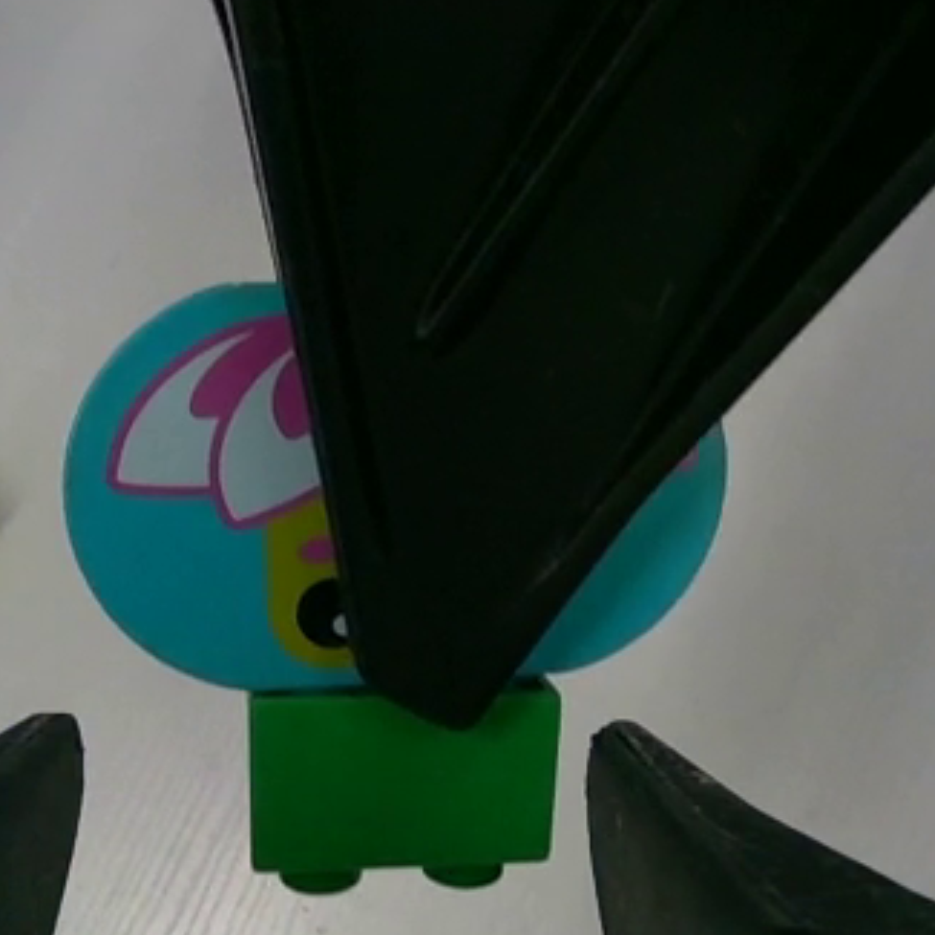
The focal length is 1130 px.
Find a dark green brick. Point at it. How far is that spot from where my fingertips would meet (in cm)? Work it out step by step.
Where the fingertips would meet: at (323, 744), depth ≈ 14.9 cm
Dark green brick: at (404, 781), depth ≈ 11.3 cm
Ahead = object depth − fingertip depth = 11.3 − 14.9 = -3.6 cm
Right of the fingertips ≈ 0.9 cm
Down from the fingertips ≈ 0.0 cm
Distance = √(ahead² + right² + down²) = √((-3.6)² + 0.9² + 0.0²) = 3.7 cm
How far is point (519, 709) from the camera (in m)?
0.11
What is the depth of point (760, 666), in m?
0.33
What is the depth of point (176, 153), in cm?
41.0
